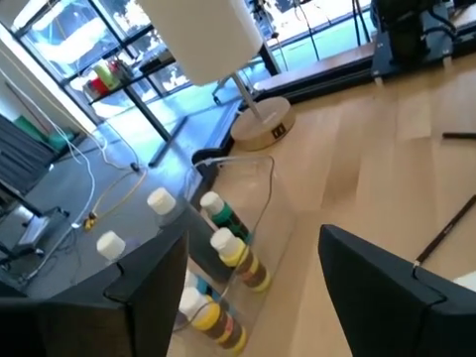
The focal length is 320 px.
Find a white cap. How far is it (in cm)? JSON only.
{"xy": [162, 201], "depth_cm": 37.9}
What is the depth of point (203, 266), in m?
0.423
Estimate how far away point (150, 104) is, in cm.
426.8
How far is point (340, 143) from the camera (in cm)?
53.9
